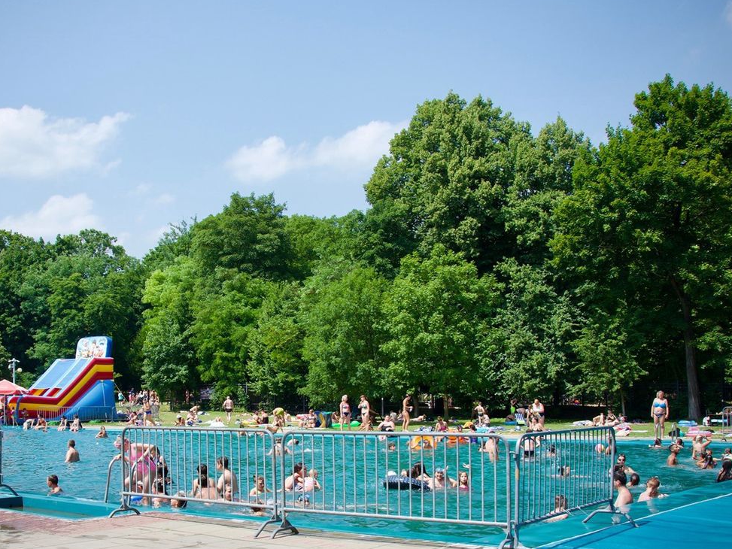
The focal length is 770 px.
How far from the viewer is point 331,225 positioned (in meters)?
79.3

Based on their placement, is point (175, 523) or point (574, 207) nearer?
point (175, 523)

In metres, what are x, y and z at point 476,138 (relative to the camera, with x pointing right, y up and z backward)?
(6.44, 7.92, -45.46)

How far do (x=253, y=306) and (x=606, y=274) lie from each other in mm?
29787

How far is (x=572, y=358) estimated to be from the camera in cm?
3996

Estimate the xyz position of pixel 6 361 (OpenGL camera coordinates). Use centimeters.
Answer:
(-3532, -853, -7476)

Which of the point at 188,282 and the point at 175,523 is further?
the point at 188,282

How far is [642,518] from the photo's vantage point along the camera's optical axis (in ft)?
33.9

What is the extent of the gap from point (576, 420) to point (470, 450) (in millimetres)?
32760

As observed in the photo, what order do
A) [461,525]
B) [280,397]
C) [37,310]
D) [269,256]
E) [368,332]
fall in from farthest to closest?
1. [37,310]
2. [269,256]
3. [280,397]
4. [368,332]
5. [461,525]

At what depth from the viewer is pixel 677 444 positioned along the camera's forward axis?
2185cm

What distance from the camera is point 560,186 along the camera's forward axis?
42.5 m

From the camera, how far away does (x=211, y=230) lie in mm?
63493

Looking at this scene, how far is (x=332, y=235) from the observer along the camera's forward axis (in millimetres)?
77041

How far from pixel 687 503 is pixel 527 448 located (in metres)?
4.68

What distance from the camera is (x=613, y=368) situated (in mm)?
36300

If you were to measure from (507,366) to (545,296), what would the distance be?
419cm

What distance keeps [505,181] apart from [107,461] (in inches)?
1066

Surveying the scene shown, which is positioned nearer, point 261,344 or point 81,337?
point 261,344

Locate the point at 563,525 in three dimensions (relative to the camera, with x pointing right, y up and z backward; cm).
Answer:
(260, -332, -1029)

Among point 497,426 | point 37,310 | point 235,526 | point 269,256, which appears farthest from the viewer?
point 37,310

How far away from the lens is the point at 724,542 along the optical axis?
8812 millimetres

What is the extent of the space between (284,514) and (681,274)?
28.7 meters
